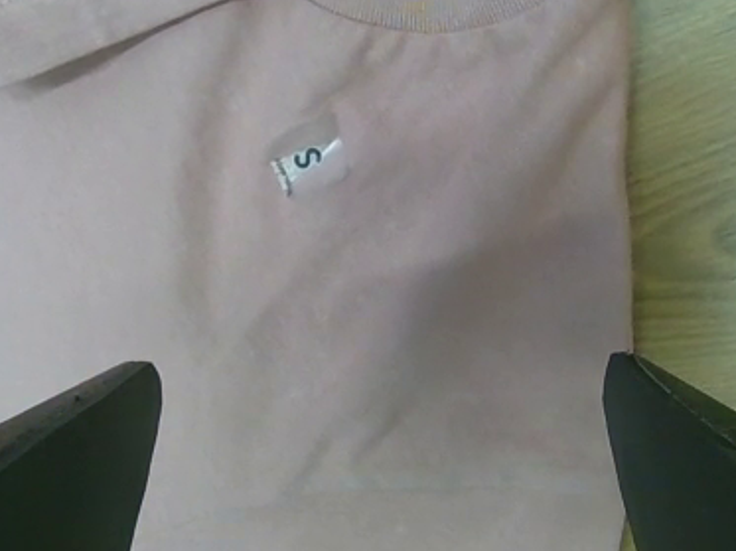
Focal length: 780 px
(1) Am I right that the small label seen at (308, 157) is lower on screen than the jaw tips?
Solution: no
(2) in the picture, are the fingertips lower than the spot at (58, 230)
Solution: yes
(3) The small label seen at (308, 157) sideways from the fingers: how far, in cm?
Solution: left 2.0cm
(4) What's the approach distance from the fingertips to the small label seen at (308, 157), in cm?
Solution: 7.4cm
